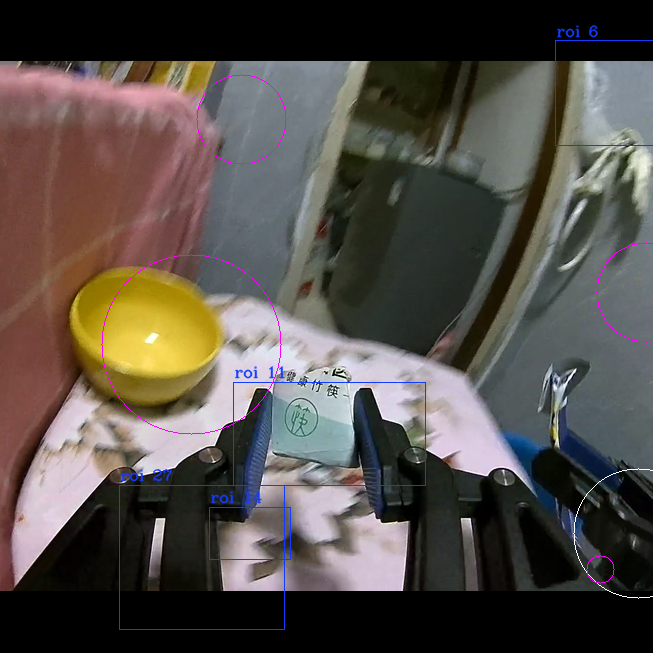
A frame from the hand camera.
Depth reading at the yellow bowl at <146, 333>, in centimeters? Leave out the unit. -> 27.6
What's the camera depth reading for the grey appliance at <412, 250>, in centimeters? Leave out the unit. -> 110.7
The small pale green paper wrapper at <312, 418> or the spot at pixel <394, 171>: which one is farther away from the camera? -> spot at pixel <394, 171>
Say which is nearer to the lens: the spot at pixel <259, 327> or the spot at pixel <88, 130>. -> spot at pixel <88, 130>
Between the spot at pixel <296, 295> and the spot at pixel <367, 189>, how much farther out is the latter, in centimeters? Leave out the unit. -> 57.0
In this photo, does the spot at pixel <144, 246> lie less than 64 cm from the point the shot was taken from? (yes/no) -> yes
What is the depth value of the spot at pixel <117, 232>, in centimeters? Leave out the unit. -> 23.0
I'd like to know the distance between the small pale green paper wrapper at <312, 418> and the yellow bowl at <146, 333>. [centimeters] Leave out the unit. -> 24.9
